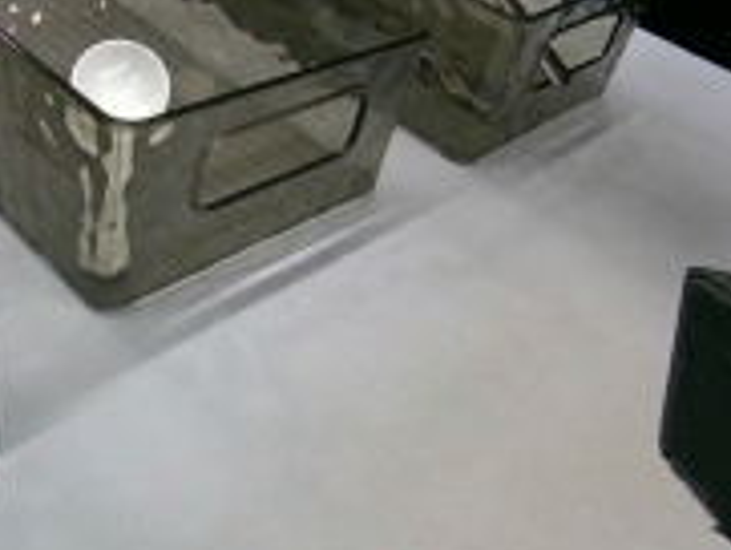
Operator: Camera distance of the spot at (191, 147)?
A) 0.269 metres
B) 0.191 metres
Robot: A
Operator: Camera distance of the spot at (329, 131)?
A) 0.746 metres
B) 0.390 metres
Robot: B
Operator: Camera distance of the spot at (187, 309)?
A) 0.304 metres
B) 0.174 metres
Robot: A
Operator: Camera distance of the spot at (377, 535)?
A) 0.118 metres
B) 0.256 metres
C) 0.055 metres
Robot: B
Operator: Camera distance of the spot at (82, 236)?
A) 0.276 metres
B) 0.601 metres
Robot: A
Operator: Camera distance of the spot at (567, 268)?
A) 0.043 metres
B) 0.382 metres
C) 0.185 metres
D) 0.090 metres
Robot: B
